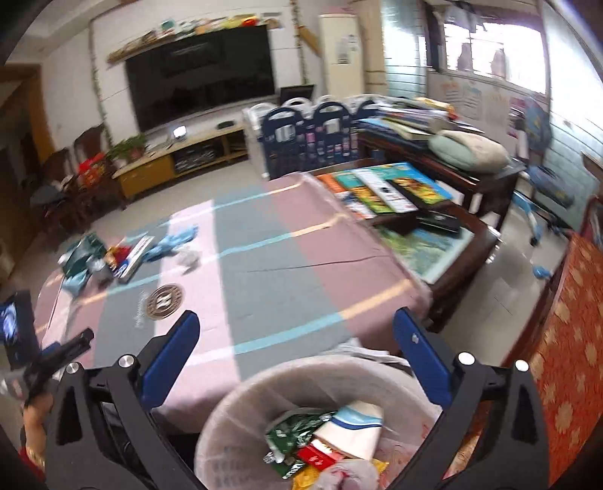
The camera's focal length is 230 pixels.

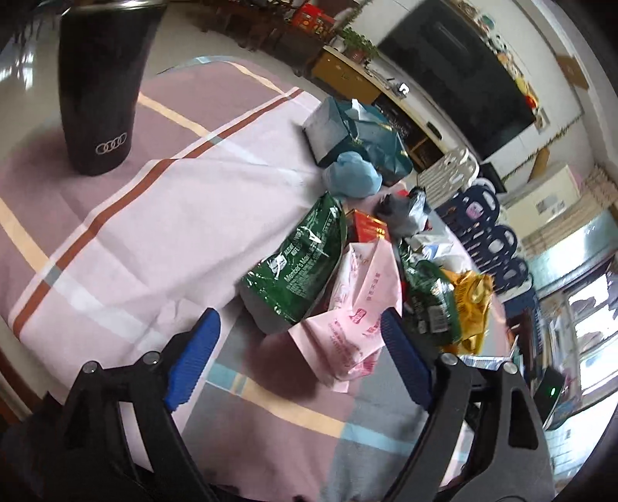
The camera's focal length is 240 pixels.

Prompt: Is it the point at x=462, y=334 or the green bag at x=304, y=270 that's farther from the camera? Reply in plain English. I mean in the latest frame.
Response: The point at x=462, y=334 is the more distant one.

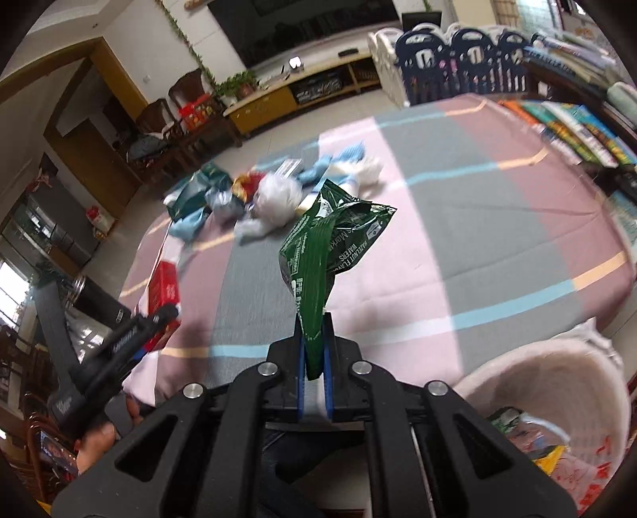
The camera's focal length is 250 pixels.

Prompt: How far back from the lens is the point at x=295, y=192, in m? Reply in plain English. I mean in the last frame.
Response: It's 0.35 metres away.

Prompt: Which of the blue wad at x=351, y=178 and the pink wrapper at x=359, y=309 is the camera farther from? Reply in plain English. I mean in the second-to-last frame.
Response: My answer is the blue wad.

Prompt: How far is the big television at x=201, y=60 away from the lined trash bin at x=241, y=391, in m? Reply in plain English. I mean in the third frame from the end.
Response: Just about 2.87 metres.

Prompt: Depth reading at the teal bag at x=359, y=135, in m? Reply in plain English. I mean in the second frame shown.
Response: Depth: 0.26 metres.

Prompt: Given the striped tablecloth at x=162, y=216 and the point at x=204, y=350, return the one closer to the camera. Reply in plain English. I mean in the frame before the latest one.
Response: The point at x=204, y=350 is closer.

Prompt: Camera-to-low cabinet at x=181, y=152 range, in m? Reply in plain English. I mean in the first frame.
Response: The depth is 2.03 metres.

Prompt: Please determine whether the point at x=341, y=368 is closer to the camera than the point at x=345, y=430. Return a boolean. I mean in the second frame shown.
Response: True

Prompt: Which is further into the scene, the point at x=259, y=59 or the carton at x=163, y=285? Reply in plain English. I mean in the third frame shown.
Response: The point at x=259, y=59 is further away.

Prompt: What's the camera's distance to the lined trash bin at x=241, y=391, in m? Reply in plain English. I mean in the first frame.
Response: Roughly 0.23 metres from the viewpoint.

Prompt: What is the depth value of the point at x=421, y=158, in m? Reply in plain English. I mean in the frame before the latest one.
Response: Roughly 2.00 metres from the viewpoint.

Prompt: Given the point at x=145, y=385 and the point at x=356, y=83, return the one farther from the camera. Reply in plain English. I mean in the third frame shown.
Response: That's the point at x=356, y=83.

